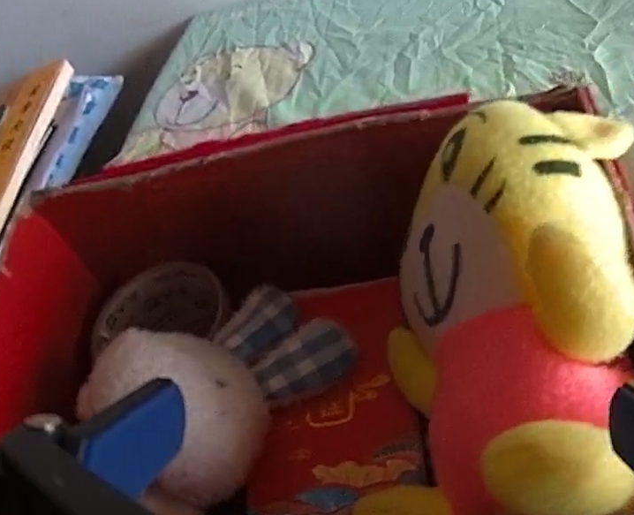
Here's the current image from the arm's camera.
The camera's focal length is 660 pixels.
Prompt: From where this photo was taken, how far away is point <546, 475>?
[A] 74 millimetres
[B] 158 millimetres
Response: B

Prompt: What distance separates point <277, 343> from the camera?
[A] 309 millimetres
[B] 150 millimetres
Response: A

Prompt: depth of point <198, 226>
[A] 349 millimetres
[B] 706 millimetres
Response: A

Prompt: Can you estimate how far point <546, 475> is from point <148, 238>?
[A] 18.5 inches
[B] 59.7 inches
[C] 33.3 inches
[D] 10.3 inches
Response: D

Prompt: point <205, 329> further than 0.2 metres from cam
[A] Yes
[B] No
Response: A

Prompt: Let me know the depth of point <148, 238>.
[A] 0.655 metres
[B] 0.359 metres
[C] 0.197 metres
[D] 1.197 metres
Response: B

